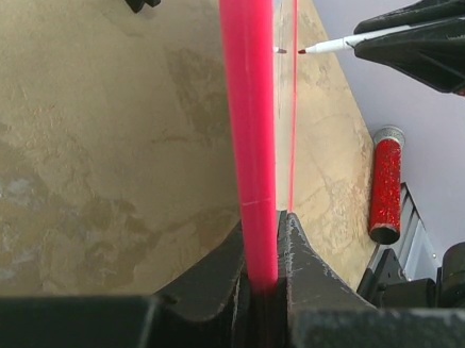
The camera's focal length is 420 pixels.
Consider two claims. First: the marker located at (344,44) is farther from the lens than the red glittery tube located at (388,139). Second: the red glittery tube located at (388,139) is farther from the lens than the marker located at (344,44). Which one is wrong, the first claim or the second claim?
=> The first claim.
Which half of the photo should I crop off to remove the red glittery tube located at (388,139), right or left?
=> Right.
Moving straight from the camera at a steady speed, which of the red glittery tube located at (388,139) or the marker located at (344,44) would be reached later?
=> The red glittery tube.
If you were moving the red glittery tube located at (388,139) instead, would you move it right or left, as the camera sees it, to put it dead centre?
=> Left.
